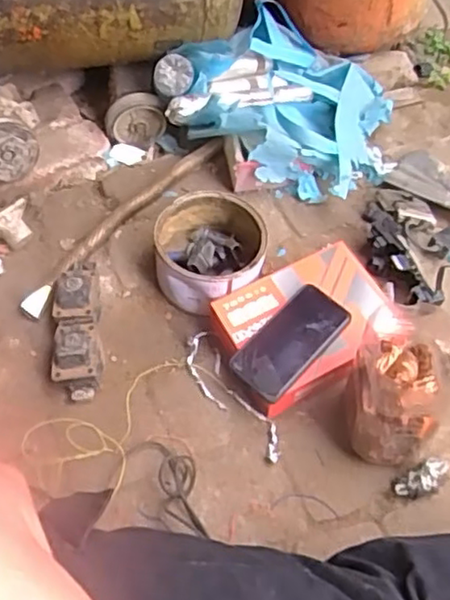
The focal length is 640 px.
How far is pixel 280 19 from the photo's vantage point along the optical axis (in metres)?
1.112

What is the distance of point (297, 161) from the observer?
98.5cm

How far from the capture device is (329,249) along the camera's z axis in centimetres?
88.0

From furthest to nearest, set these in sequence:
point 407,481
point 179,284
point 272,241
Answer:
point 272,241, point 179,284, point 407,481

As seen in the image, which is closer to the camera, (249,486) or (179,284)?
(249,486)

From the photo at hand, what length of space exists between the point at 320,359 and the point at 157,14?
0.546 meters

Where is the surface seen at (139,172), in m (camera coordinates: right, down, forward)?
(-0.142, -0.210, 1.026)

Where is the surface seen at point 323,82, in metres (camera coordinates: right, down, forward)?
(0.174, -0.382, 1.081)

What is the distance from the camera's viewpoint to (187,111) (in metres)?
0.992

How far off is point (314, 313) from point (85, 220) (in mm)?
382

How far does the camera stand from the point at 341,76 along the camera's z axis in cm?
107.5

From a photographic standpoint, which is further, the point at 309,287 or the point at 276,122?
the point at 276,122

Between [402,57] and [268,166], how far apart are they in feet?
1.472

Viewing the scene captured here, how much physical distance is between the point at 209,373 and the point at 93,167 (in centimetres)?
41.4

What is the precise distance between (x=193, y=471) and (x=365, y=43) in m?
0.823

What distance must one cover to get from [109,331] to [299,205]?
0.358 meters

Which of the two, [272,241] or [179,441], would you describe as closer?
[179,441]

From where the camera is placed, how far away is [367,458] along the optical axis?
2.543ft

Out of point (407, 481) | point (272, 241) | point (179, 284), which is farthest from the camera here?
point (272, 241)

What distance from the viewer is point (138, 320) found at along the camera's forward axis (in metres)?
0.884

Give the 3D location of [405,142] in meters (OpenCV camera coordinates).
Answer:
(0.310, -0.271, 1.082)

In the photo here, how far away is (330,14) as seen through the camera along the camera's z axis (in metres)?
1.107

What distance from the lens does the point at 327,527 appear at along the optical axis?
0.755 metres
